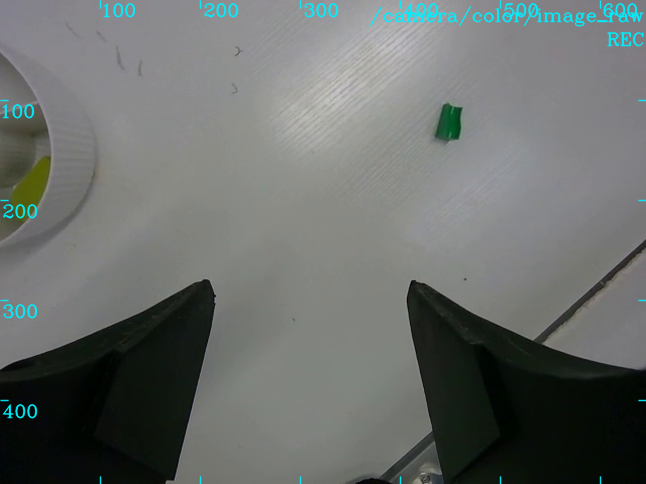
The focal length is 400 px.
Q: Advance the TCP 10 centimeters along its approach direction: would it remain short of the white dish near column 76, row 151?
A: Yep.
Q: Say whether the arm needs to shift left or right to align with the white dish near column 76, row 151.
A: Hmm, left.
